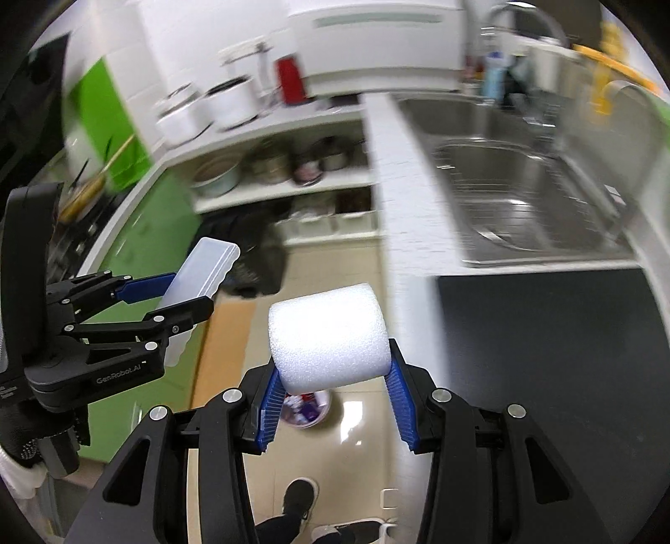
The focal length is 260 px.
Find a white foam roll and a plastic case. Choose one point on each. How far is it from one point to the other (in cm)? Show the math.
White foam roll: pixel (329, 339), depth ≈ 9.6 cm
Plastic case: pixel (212, 257), depth ≈ 18.2 cm
Offset in the image plane ≈ 10.2 cm
Depth offset = 18.2 − 9.6 = 8.6 cm
Total distance = √(offset in the image plane² + depth offset²) = √(10.2² + 8.6²) = 13.3 cm
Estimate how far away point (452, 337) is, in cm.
22.2
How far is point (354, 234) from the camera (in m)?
1.358
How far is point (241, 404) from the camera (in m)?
0.073
